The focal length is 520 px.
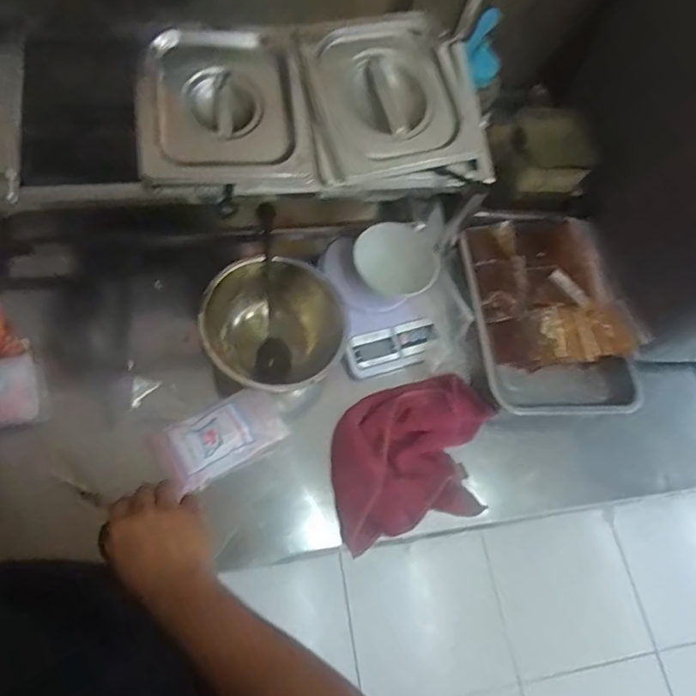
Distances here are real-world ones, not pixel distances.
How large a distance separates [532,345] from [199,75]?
52.0 cm

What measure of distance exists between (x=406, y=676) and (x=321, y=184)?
1341 mm

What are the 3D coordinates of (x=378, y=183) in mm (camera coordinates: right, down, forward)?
(29, -167, 522)

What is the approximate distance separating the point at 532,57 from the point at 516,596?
132.6 centimetres

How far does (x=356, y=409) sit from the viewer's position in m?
0.632

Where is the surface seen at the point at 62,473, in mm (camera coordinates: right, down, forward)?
(-306, 133, 548)

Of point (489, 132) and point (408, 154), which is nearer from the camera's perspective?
point (408, 154)

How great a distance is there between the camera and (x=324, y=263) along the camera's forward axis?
67.5cm

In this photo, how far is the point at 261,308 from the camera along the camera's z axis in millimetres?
653

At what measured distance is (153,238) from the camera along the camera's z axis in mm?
644

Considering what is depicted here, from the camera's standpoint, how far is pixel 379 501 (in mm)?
594

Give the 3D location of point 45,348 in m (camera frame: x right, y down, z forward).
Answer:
(-0.462, 0.000, 0.774)

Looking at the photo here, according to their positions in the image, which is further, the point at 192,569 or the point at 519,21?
the point at 519,21

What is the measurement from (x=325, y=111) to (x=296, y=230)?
0.184 meters

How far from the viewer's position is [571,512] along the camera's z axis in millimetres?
1471

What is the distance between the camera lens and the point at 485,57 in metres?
0.630

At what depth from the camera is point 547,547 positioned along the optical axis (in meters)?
1.483

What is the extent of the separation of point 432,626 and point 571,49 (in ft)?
4.626

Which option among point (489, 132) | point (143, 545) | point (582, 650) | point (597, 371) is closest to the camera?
point (143, 545)

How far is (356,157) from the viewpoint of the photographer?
525 millimetres

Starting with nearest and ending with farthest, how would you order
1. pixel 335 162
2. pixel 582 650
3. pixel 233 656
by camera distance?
pixel 233 656, pixel 335 162, pixel 582 650

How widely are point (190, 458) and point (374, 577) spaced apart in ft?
3.713

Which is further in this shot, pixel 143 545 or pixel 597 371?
pixel 597 371
